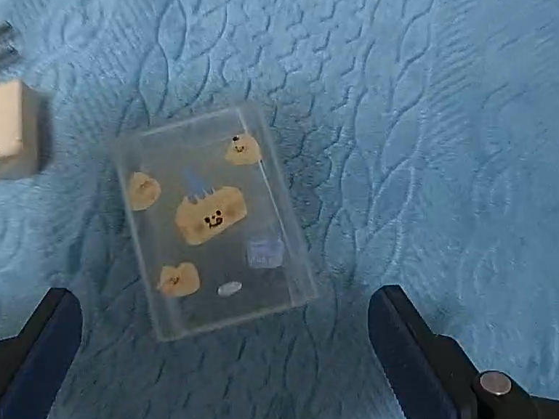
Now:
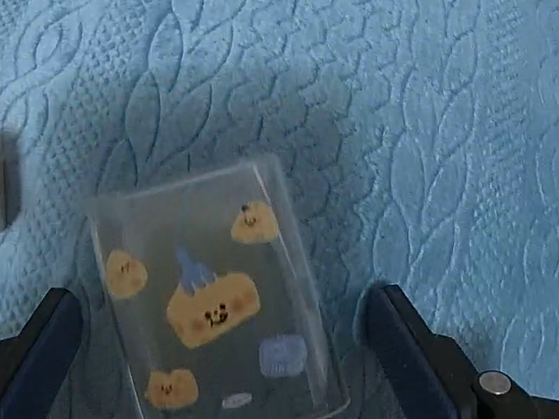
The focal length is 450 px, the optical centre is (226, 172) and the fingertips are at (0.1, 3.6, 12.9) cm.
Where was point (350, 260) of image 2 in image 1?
[321, 193]
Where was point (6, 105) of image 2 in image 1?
[38, 74]
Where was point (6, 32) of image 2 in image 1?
[37, 14]
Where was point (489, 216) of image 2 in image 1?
[440, 160]
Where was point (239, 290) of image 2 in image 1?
[231, 200]
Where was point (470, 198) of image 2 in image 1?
[423, 146]
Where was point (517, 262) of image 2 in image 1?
[467, 200]
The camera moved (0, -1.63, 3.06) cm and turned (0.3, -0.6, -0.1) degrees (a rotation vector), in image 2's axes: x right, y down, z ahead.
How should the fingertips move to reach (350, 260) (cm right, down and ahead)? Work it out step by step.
Same point in image 1: (321, 193)
Lens distortion: small
Corrected for the turn = (321, 193) rotated by (-0.3, 0.6, 0.1) degrees = (326, 196)
Parallax in y = 196 - 260 = -64 px
Pixels from centre = 196 - 172 = 24 px
Depth = (focal length * move down - pixels from centre * move ahead) / parallax = (450 * (-1.63) - 24 * 3.06) / (-64) = (-733.5 - 73.44) / (-64) = -806.94 / (-64) = 12.6 cm
Right of the camera: about 3.6 cm
Down from the camera: about 2.6 cm
Offset = (right, down, depth) - fingertips = (3.6, 2.6, 12.6) - (0.1, 3.6, 12.9) = (3.5, -1.0, -0.3) cm
Would closing now pinch that exact spot? maybe
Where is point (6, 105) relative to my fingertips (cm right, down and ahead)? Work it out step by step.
Same point in image 1: (38, 74)
Lens distortion: too large to triangulate
Estimated depth: about 13.2 cm
Right of the camera: about -7.1 cm
Down from the camera: about -2.2 cm
Offset = (right, down, depth) - fingertips = (-7.1, -2.2, 13.2) - (0.1, 3.6, 12.9) = (-7.2, -5.8, 0.3) cm
Would closing now pinch that exact spot? no
